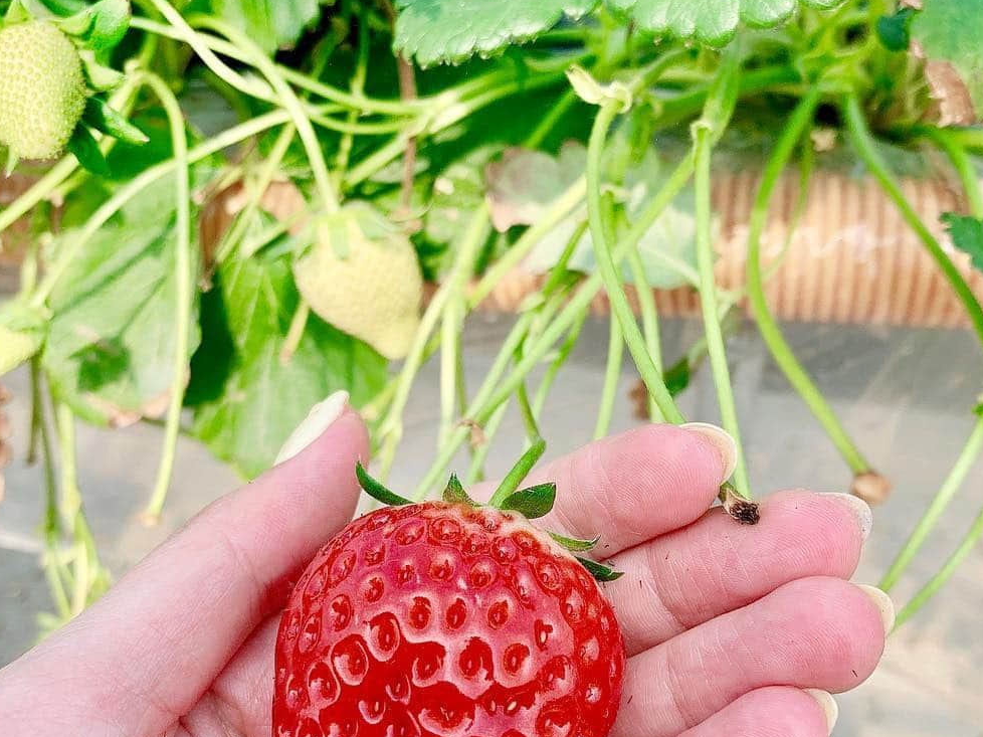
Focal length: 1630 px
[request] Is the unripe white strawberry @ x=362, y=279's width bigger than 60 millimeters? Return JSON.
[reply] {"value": false}
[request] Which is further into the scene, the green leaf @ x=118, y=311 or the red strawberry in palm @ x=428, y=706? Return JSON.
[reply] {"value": "green leaf"}
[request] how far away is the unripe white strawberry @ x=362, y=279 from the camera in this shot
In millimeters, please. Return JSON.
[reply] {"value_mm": 289}
